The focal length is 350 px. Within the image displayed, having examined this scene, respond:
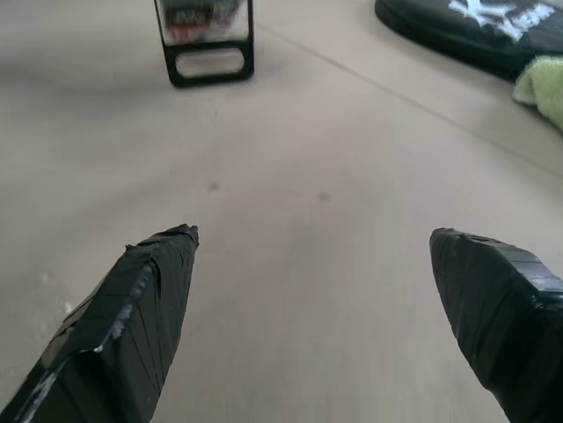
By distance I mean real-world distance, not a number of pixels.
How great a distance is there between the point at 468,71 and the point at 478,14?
0.222ft

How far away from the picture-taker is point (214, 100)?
0.900ft

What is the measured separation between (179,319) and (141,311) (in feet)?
0.09

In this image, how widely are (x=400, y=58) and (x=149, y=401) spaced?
0.37 m

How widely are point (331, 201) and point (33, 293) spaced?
6.45 inches

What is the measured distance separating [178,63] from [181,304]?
24.7 centimetres

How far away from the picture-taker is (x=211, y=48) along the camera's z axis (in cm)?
27.4

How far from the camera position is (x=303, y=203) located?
0.21 meters

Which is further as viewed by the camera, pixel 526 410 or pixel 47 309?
pixel 47 309

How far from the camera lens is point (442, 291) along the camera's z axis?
95 mm

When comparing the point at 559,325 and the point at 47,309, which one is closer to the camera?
the point at 559,325

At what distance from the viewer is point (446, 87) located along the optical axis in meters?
0.32

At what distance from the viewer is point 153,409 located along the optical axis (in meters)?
0.07

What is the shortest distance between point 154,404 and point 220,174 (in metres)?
0.16

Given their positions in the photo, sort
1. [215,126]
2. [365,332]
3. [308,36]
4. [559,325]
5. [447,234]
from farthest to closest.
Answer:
[308,36] > [215,126] > [365,332] > [447,234] > [559,325]

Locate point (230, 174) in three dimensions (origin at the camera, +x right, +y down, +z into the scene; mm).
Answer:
(-30, -23, 221)

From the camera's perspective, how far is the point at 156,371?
7.0 centimetres

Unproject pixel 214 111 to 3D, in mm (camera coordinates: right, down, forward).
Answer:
(-49, -77, 266)

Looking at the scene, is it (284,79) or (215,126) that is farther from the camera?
(284,79)

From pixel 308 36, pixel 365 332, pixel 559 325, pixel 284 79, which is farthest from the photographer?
pixel 308 36

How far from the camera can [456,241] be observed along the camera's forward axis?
8.8 cm

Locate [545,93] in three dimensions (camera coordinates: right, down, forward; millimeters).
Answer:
(222, -97, 282)

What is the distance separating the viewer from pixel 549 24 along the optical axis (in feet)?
1.12
